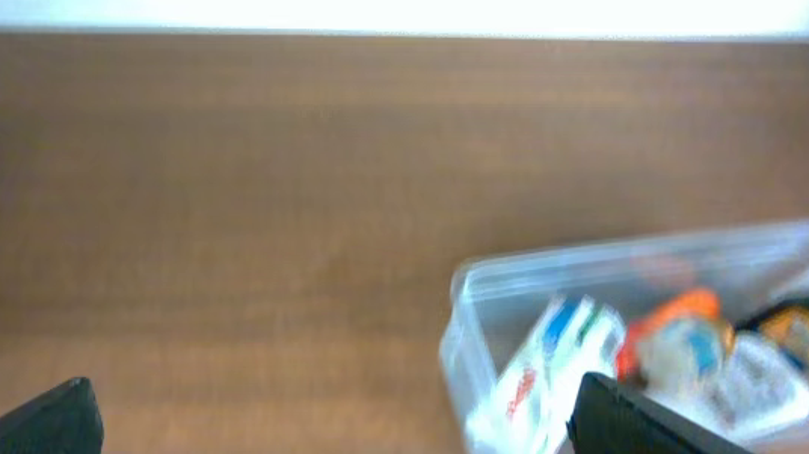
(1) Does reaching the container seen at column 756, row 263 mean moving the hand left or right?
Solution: right
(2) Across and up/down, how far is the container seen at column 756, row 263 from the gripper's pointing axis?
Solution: 324 mm right, 118 mm down
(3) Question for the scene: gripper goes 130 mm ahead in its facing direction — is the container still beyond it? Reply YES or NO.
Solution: YES
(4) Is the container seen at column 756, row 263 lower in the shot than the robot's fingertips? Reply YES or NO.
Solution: NO
